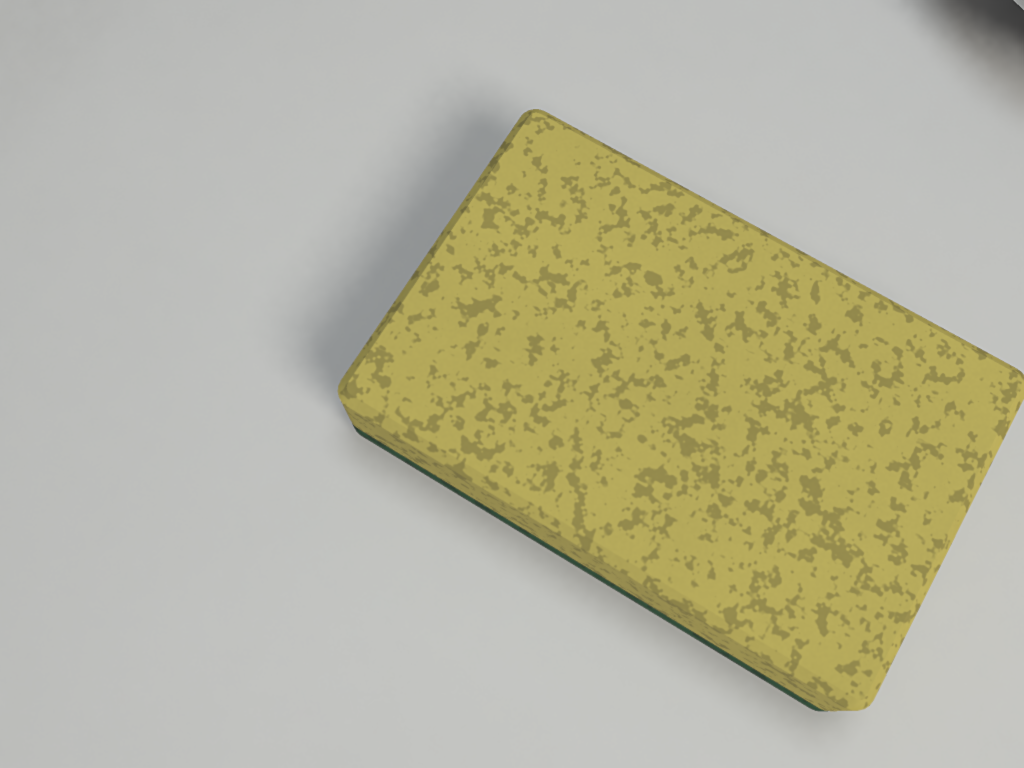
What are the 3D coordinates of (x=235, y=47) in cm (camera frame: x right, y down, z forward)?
(-6.5, -7.9, 26.8)

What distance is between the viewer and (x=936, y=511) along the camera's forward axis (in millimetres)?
211

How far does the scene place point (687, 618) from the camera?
213mm

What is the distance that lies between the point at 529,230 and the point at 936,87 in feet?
0.366

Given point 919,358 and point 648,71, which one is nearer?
point 919,358

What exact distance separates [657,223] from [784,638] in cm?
8.3

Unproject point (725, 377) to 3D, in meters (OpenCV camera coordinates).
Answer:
(0.041, -0.001, 0.218)

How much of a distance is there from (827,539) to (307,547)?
0.340ft

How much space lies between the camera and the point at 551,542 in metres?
0.224

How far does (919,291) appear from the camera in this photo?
0.827 feet

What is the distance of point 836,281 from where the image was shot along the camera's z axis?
22.3cm

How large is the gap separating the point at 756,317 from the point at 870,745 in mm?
88

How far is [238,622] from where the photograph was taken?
23.0 centimetres

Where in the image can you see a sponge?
(686, 410)

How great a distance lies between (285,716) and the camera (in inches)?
8.87

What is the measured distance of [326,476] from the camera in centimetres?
23.9

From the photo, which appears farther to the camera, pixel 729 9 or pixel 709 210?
pixel 729 9

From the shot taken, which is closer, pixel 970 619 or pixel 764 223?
pixel 970 619
